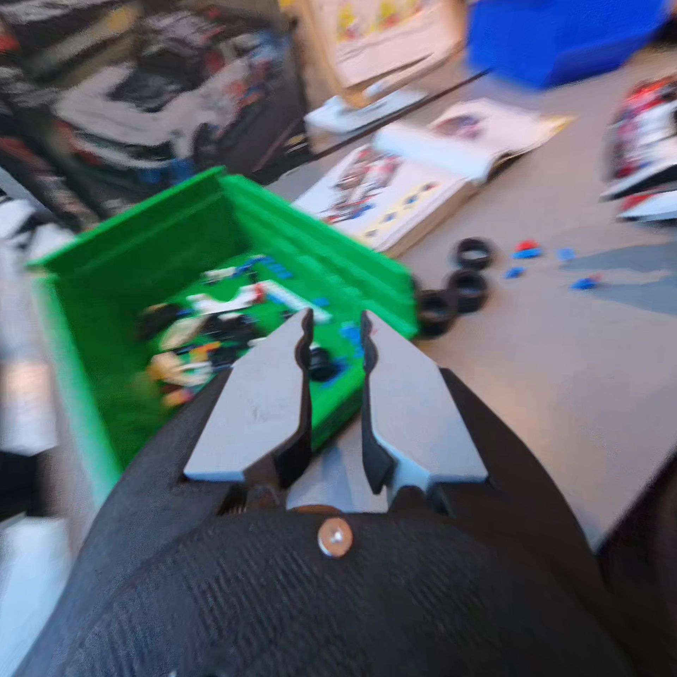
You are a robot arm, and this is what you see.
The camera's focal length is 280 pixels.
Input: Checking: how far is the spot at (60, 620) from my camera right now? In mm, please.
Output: 44mm
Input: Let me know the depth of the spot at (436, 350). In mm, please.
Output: 270mm
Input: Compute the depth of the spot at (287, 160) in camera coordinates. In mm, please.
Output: 546mm
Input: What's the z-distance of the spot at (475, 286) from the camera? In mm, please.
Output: 296mm
